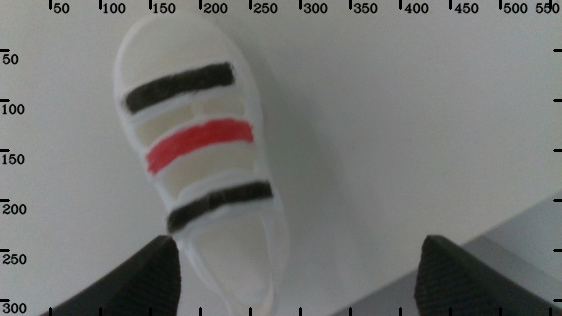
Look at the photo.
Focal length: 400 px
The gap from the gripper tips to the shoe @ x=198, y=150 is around 2.5 inches.
